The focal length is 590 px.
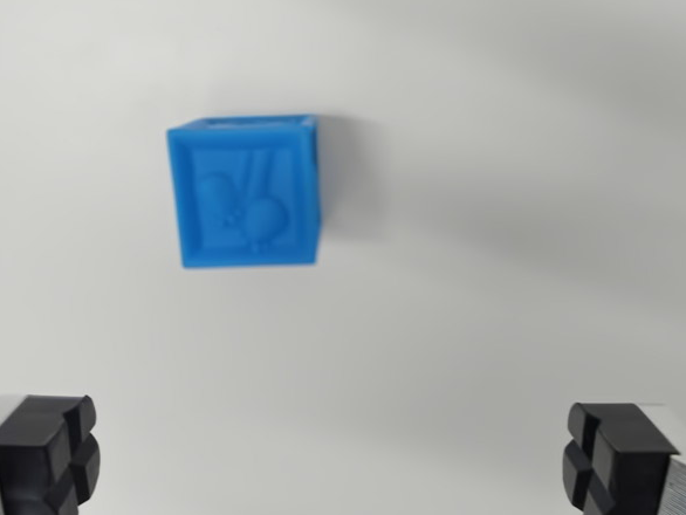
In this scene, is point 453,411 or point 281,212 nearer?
point 281,212

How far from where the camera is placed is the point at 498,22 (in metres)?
0.258

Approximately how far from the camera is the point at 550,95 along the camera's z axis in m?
0.266

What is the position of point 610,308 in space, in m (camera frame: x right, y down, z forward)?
(0.132, 0.025, 0.293)

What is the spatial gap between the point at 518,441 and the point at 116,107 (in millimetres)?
260

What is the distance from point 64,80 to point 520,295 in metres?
0.234

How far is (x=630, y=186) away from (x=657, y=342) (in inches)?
3.22

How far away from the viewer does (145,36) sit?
0.859ft

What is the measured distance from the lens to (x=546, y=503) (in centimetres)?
32.5

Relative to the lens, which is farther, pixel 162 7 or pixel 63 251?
pixel 63 251

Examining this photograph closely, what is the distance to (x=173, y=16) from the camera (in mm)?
259

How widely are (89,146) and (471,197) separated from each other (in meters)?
0.179

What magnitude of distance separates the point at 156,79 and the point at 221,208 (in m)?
0.078

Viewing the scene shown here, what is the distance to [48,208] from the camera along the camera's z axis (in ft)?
0.932

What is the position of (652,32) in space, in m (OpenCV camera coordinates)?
(0.133, -0.097, 0.257)

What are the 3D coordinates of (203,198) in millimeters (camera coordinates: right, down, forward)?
(-55, -23, 232)

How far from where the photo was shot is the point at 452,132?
0.271m

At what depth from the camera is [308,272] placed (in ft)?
0.955

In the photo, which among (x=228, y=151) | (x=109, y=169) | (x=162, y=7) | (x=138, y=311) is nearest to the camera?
(x=228, y=151)

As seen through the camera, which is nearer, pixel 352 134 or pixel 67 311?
pixel 352 134

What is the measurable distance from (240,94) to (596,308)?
19.9cm

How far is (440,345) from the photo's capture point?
0.301m

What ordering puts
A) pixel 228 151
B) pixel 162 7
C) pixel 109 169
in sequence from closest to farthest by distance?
1. pixel 228 151
2. pixel 162 7
3. pixel 109 169
